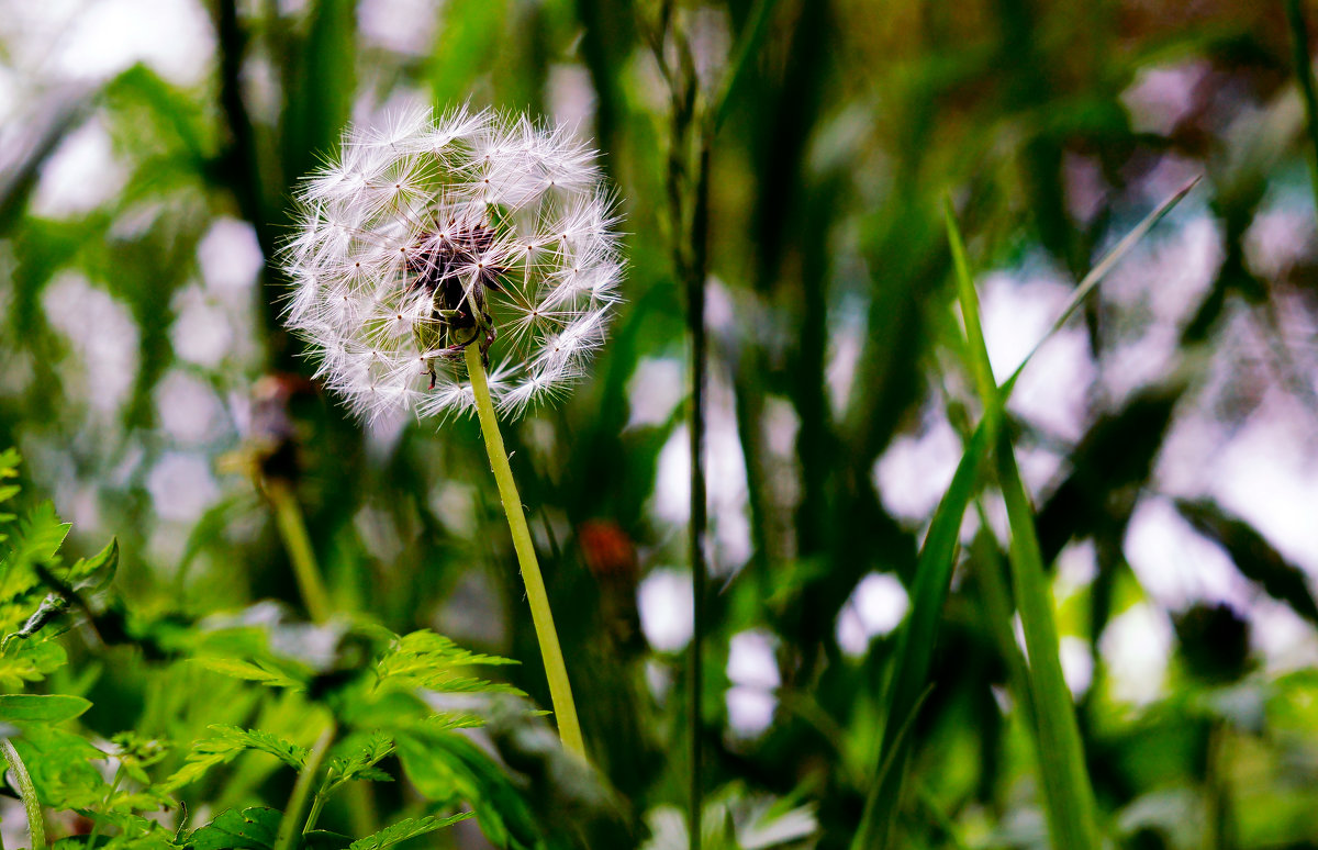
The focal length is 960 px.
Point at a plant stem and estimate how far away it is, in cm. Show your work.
Pixel: (526, 561)
Opposite edges: (470, 348), (581, 759)
Size in the image = √((581 − 470)² + (759 − 348)²) = 426 px
Physical size ≈ 4.7 cm
Depth = focal length × physical size / size in the image = 960 × 4.7 / 426 = 10.6 cm
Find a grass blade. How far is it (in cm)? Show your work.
Pixel: (1096, 277)
Opposite edges: (1002, 401), (1197, 177)
Size in the image = √((1197 − 1002)² + (401 − 177)²) = 297 px
Physical size ≈ 3.8 cm
Depth = focal length × physical size / size in the image = 960 × 3.8 / 297 = 12.3 cm
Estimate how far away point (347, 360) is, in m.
0.147
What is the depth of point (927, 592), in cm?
12.2
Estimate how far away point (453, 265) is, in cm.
12.1
